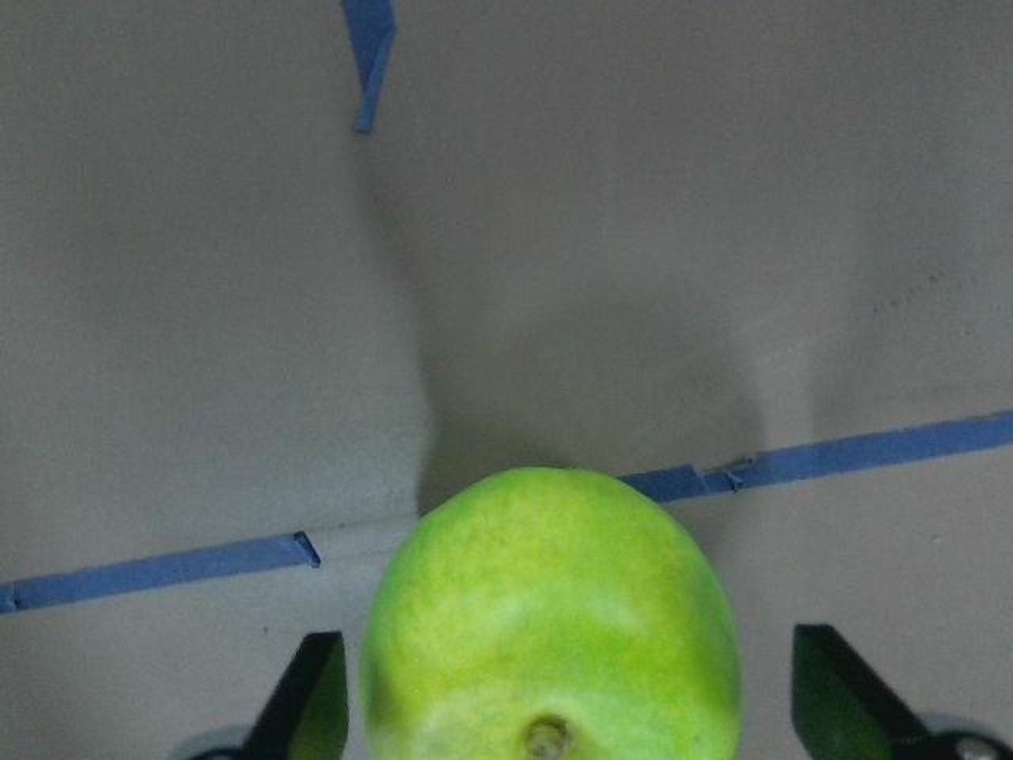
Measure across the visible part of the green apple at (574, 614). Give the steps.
Physical size ≈ 7.4 cm
Edges: (369, 614), (728, 614)
Size in pixels = 728 - 369 = 359 px
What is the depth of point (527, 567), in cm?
13.6
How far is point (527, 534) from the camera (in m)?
0.141
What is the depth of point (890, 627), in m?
0.204
